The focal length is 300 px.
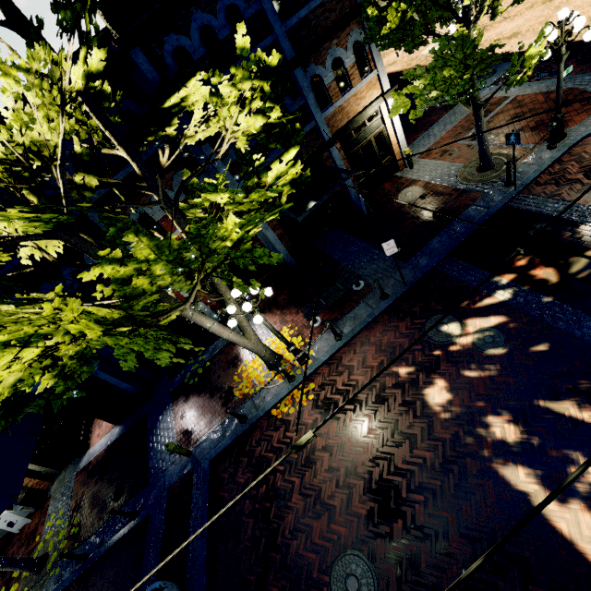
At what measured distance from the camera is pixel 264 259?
5.18 metres

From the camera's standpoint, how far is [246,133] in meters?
6.61

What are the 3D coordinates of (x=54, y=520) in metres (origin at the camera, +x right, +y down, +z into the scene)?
(-8.94, 8.36, 10.98)

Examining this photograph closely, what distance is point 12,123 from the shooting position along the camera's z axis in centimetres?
551

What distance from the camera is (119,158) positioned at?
9.63m

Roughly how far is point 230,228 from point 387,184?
1089 centimetres

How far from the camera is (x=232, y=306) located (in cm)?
761

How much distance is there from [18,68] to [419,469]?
1079cm

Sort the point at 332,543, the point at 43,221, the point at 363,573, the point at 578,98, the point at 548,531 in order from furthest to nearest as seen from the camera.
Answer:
1. the point at 578,98
2. the point at 332,543
3. the point at 363,573
4. the point at 548,531
5. the point at 43,221

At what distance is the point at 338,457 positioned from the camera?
292 inches

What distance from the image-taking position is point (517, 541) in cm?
508

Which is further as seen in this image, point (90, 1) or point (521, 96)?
point (521, 96)

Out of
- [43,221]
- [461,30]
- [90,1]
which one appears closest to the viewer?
[43,221]

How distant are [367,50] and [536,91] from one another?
24.9 feet

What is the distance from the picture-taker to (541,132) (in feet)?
35.1

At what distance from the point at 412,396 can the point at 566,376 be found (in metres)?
3.11

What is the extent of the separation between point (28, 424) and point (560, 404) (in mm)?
14388

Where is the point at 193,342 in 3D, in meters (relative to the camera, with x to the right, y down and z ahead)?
(-4.69, 2.14, 13.59)

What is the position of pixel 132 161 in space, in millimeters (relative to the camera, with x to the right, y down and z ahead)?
(-3490, -2877, 6328)

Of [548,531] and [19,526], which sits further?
[19,526]

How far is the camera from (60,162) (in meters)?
4.86

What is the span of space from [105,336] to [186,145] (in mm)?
8215

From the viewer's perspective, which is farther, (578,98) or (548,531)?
(578,98)
